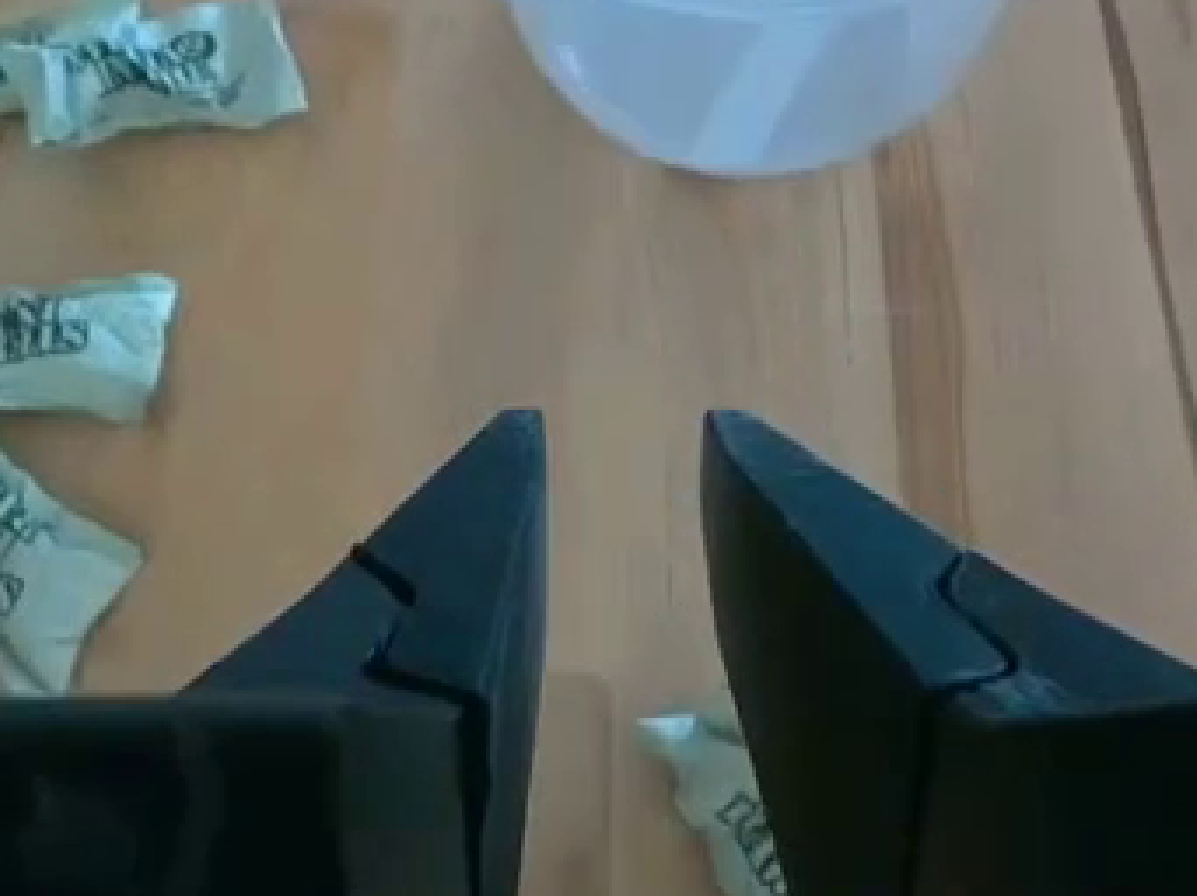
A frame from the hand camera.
Q1. Sanity check: how long is the small sachet at (x=190, y=68) really (centimeters)? Reply in plain English.
A1. A ruler laid along the small sachet at (x=190, y=68) would read about 4.9 cm.

Q2. Give the depth of the small sachet at (x=190, y=68) relative to the camera. In centimeters, please. Reply in plain English.
A2. The photo places the small sachet at (x=190, y=68) at a depth of 21.7 cm.

